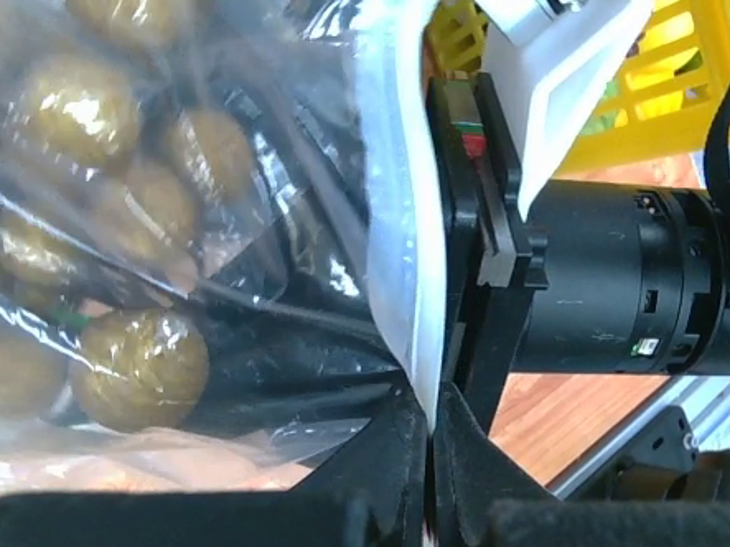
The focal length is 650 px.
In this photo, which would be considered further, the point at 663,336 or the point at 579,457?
the point at 579,457

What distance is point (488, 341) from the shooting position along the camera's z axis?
14.8 cm

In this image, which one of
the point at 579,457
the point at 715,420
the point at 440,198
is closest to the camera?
the point at 440,198

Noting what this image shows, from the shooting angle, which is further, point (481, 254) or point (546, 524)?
point (481, 254)

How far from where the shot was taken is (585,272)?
157 millimetres

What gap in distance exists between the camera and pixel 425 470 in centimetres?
9.6

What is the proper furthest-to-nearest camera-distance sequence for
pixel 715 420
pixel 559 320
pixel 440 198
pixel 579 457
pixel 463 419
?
pixel 715 420
pixel 579 457
pixel 559 320
pixel 440 198
pixel 463 419

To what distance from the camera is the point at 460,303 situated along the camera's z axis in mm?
145

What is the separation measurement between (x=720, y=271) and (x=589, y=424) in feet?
1.209

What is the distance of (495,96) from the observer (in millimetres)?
151

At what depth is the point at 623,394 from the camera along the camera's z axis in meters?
0.518

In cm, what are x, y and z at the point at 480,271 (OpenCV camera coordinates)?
(2.4, 0.0, 13.1)

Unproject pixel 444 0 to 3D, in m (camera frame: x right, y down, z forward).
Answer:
(0.052, -0.176, 0.422)

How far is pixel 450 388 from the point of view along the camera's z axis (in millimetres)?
136

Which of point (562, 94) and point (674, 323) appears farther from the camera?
point (674, 323)

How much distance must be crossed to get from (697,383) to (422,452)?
55.1cm

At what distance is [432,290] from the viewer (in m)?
0.128

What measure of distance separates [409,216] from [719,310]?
90 millimetres

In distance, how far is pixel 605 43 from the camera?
12.2cm

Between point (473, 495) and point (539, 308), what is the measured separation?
0.087 m

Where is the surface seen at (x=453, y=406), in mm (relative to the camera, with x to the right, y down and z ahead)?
(17, 25, 120)

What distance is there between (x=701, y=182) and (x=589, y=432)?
27.1 cm
